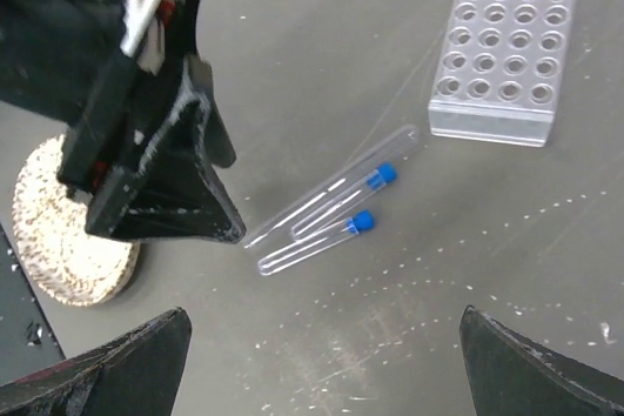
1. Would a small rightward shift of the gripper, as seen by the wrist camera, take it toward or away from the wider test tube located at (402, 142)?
toward
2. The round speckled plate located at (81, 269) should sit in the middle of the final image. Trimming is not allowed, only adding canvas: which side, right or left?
left
